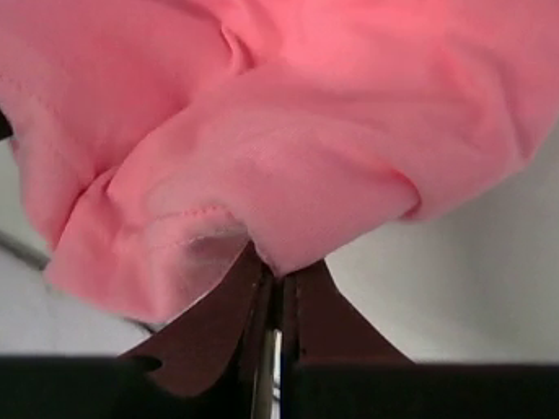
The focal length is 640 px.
camera-to-point (215, 227) distance (millimeters) = 126
camera-to-point (299, 79) distance (millimeters) = 197
depth at point (38, 13) (millimeters) = 164
distance between point (80, 46) and point (426, 227) (millimeters) = 134
point (339, 75) distance to camera (millimeters) = 192
